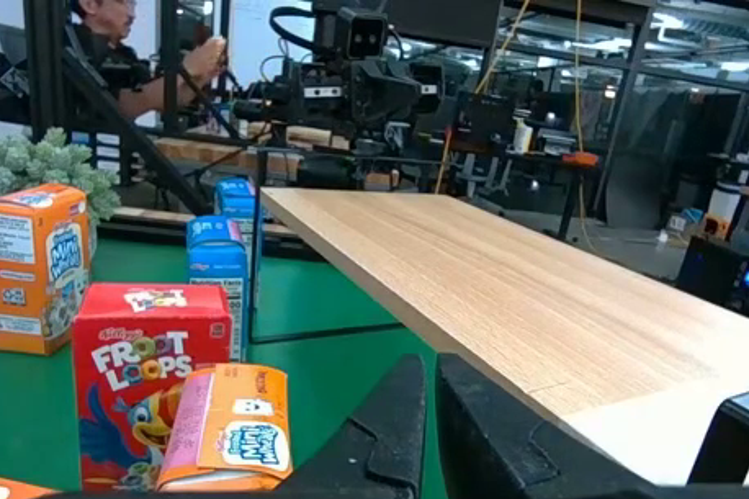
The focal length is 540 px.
How far must the fingertips go to be at the red box near (151, 328)? Answer in a sentence. Distance from the claw tips to the red box near (151, 328) is estimated at 193 millimeters.
how far forward must the claw go to be level with the orange cereal box near (231, 436)
Answer in a sentence. For the fingertips to be even with the orange cereal box near (231, 436), the arm must advance 49 millimeters.
Along the line the hand is pointing, how far ahead of the fingertips does the blue box near (216, 246) lie? Answer in a sentence. Ignoring sideways offset, the blue box near (216, 246) is ahead of the fingertips along the approach axis by 258 millimeters.
How big is the sideways gap from the hand to the blue box near (216, 246), and which way? Answer in a sentence. The left/right gap between the gripper fingers and the blue box near (216, 246) measures 131 millimeters left.
What lateral correction lines the TCP up with the orange cereal box near (231, 436)? Answer in a sentence. I need to move sideways to line up with the orange cereal box near (231, 436), and the move is 62 millimeters left.
To line the tool tip up with the orange cereal box near (231, 436), do you move up or down in the image? Answer in a sentence. As shown by the wrist cam, the gripper reaches the orange cereal box near (231, 436) in aim by moving down.
